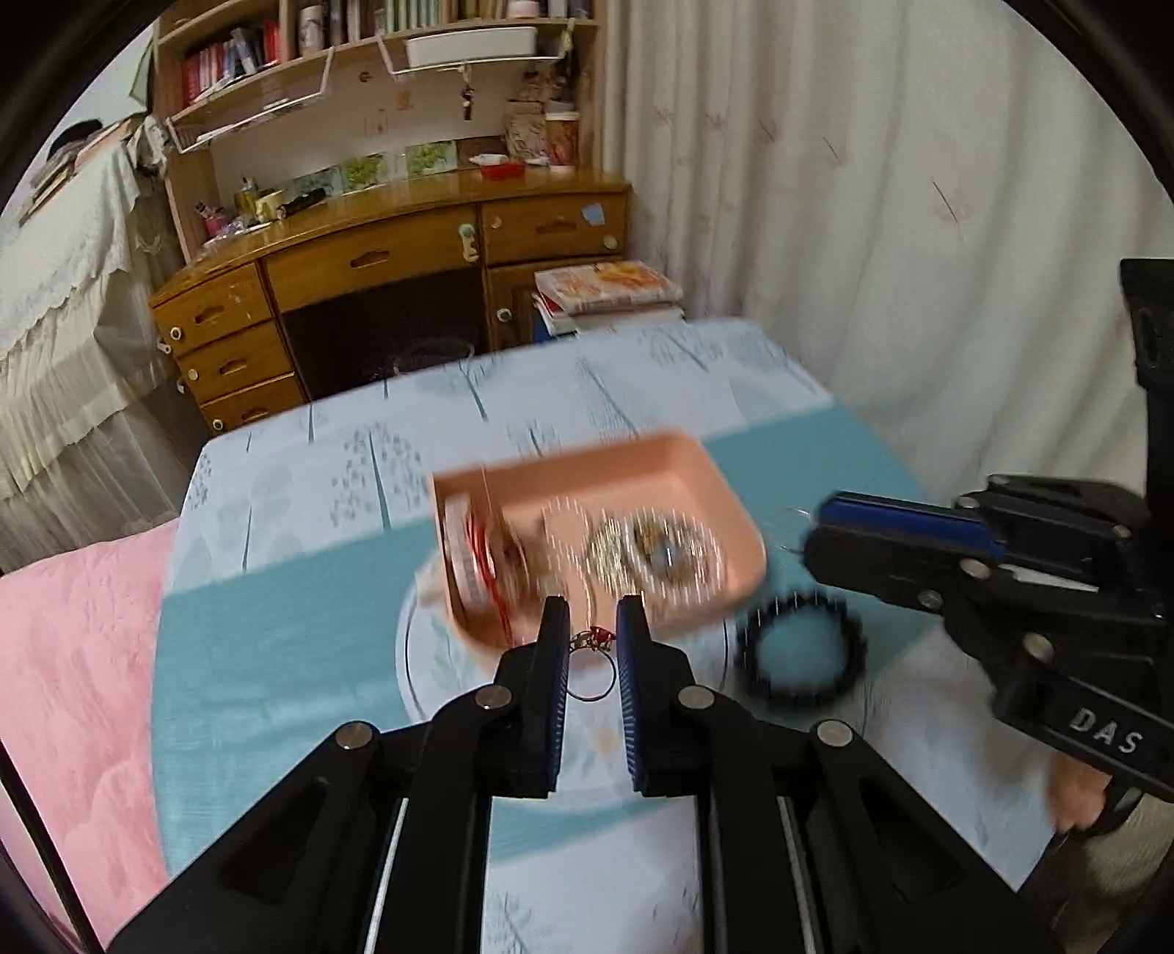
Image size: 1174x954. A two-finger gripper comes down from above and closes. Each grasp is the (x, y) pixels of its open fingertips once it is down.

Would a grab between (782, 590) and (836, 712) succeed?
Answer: Yes

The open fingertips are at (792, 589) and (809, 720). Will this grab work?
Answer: Yes

